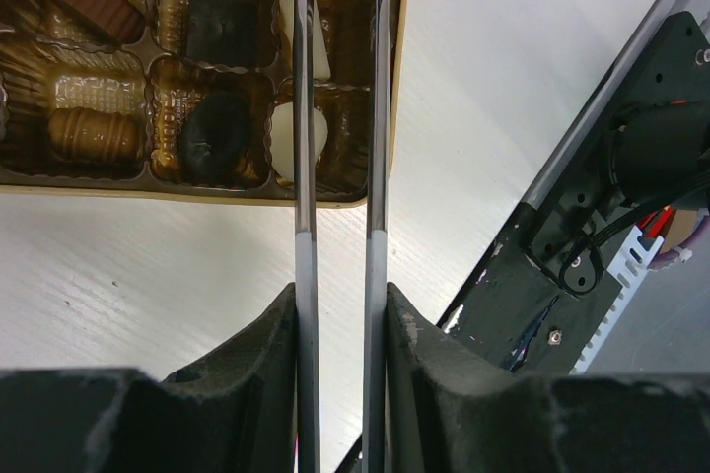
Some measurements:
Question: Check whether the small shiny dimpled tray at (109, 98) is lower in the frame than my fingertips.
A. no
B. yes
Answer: A

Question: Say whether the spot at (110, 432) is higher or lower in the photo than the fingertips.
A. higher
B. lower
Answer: B

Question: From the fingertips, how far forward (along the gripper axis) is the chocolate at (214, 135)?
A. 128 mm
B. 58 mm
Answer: B

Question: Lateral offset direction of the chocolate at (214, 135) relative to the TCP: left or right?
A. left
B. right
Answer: A

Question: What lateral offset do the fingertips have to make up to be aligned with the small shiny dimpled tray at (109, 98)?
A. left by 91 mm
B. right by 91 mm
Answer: A

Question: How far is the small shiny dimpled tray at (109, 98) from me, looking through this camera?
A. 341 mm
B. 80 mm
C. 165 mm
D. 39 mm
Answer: C

